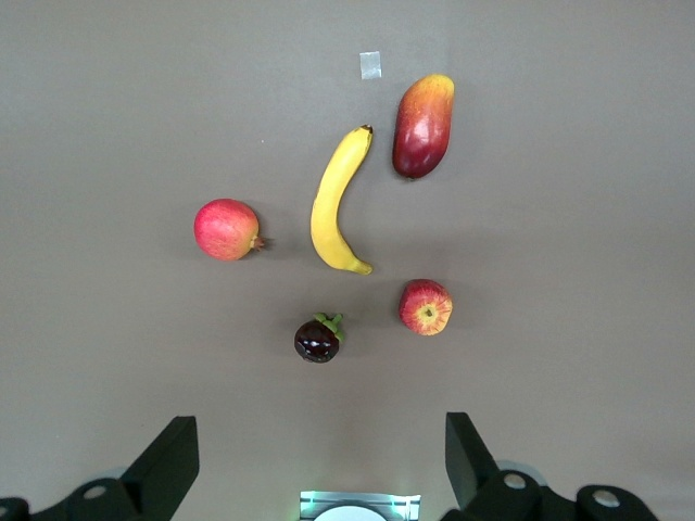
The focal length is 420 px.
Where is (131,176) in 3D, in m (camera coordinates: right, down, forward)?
(-0.288, -0.117, 0.551)

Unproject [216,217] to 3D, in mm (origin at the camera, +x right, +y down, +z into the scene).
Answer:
(-160, -57, 502)

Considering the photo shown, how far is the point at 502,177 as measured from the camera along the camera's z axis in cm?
53.8

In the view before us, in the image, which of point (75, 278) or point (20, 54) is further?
point (75, 278)

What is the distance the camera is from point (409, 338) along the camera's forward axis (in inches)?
23.76

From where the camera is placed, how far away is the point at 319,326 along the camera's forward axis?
1.843 ft

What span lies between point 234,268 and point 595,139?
1.635ft

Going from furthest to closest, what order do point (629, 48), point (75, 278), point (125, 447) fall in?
1. point (125, 447)
2. point (75, 278)
3. point (629, 48)

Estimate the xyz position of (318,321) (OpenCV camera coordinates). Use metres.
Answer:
(-0.044, 0.077, 0.572)

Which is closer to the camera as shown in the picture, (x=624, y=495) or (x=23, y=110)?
(x=624, y=495)

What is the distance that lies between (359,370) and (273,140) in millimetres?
344

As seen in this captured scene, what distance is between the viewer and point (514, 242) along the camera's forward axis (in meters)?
0.561

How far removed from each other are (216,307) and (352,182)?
0.261 metres

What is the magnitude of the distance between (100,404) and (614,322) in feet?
2.548

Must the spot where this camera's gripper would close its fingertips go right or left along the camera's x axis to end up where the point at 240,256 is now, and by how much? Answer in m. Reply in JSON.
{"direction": "left", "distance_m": 0.128}

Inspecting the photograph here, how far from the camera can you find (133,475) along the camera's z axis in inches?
4.55

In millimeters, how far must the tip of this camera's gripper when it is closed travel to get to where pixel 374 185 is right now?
417

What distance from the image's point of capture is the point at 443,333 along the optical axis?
0.600m

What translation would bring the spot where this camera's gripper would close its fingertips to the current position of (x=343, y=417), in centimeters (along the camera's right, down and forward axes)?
(-0.1, 17.1, 48.0)

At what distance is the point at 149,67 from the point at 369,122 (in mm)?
279

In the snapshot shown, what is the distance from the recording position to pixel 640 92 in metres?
0.505

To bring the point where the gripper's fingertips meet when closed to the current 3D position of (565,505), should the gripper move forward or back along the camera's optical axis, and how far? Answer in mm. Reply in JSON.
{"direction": "back", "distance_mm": 62}

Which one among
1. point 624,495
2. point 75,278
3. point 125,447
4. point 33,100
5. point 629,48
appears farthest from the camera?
point 125,447

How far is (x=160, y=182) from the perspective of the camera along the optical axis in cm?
55.2

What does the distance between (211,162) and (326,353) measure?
291 millimetres

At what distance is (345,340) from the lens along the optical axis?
608 mm

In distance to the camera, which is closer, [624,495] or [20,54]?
[624,495]
